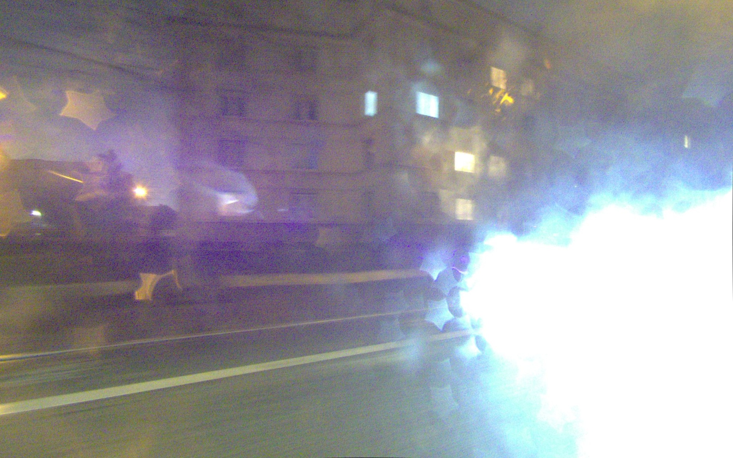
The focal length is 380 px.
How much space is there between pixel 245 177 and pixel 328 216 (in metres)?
5.59

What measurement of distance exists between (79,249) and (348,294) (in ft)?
20.0

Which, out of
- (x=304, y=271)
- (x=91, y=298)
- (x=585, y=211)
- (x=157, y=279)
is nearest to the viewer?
(x=91, y=298)

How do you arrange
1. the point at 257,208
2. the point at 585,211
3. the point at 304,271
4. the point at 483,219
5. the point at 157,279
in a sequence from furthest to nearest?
the point at 585,211 > the point at 483,219 > the point at 257,208 > the point at 304,271 > the point at 157,279

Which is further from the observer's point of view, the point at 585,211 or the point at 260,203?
the point at 585,211

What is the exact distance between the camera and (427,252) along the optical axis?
44.5 ft

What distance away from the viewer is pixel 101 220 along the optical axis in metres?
12.5

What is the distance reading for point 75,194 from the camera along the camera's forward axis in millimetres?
11545

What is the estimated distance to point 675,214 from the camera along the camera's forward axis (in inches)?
1620

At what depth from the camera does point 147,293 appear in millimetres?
8085

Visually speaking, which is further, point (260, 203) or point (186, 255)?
point (260, 203)

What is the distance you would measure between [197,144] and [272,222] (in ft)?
46.3

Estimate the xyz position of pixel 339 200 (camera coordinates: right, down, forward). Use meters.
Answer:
(-1.93, -1.89, 24.09)

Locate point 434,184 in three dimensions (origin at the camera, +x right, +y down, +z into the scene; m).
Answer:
(3.97, -2.78, 22.80)

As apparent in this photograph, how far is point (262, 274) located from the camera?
1026 centimetres

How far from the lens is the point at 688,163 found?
42.9 meters

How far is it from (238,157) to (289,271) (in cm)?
1507

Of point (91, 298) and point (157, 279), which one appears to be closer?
point (91, 298)

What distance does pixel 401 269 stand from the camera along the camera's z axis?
1269 cm

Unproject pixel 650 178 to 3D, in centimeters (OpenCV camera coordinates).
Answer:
(2946, -541, 3937)

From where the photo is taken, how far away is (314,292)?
30.4ft

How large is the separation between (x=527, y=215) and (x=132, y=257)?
2577cm

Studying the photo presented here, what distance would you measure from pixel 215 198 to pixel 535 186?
884 inches
